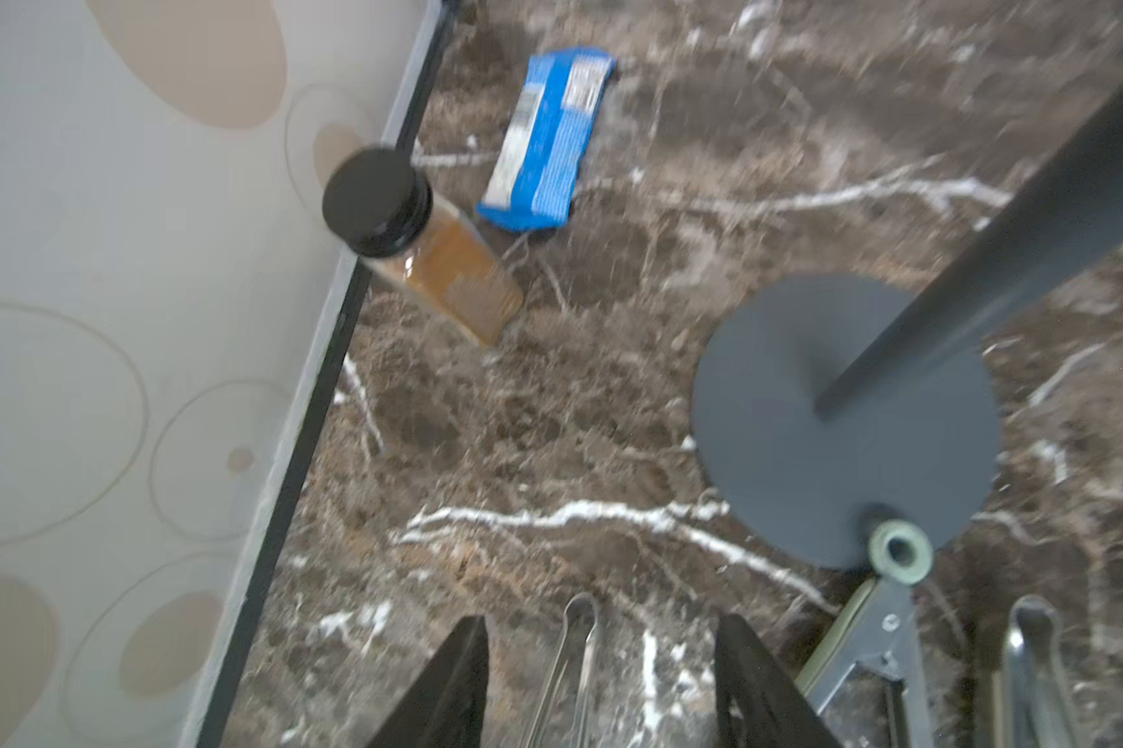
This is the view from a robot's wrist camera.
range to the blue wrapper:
0.275 metres
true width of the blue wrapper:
0.054 metres
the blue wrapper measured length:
0.132 metres
